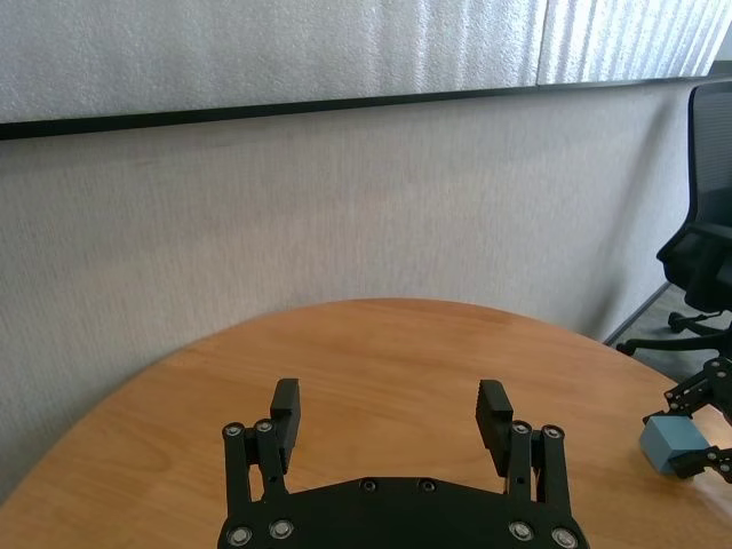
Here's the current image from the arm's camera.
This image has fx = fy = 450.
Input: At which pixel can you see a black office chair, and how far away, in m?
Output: (705, 217), 1.397 meters
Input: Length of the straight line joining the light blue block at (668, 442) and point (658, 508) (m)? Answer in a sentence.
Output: It comes to 0.048 meters.
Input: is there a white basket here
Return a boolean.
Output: False
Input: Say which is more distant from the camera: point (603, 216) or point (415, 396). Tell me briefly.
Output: Point (603, 216), by depth.
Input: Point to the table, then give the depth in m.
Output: (378, 353), 0.490 meters
